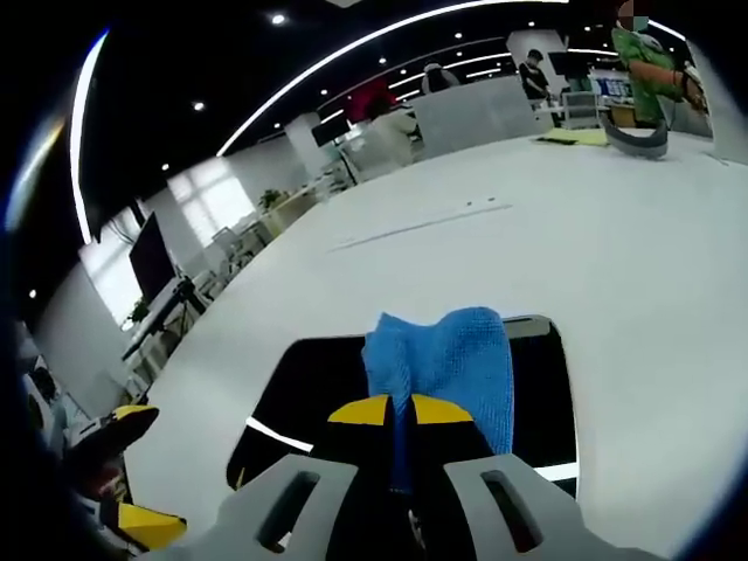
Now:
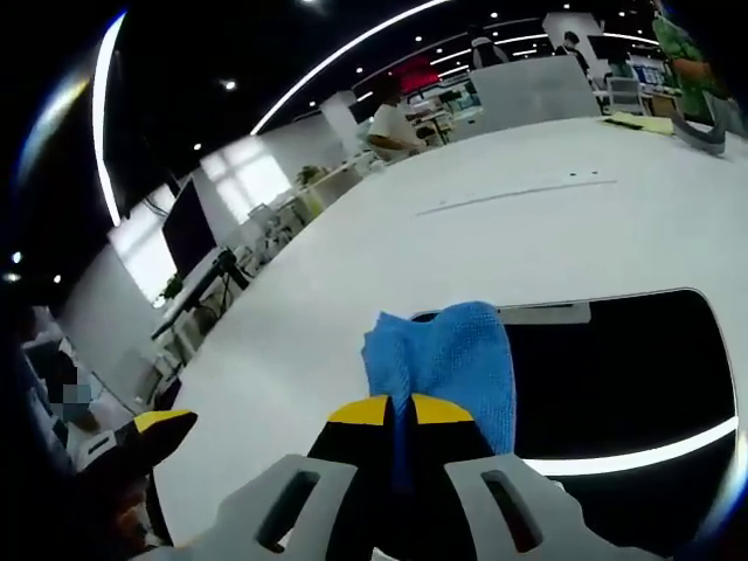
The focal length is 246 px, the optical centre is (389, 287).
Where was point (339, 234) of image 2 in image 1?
[276, 266]
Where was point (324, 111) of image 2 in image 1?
[288, 133]
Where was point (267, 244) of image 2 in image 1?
[230, 268]
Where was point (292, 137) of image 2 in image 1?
[257, 159]
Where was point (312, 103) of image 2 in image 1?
[277, 125]
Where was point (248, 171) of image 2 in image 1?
[213, 193]
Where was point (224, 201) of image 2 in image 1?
[190, 223]
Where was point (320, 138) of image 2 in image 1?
[284, 160]
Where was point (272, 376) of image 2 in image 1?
[212, 385]
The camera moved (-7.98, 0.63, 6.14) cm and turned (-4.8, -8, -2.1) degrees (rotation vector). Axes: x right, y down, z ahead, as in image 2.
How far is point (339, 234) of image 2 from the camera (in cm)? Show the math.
Match in image 1: (276, 266)
Lens distortion: too large to triangulate
Estimated depth ≈ 47.1 cm
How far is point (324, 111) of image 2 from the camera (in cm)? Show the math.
Match in image 1: (288, 133)
Lens distortion: too large to triangulate
Estimated depth ≈ 466.5 cm
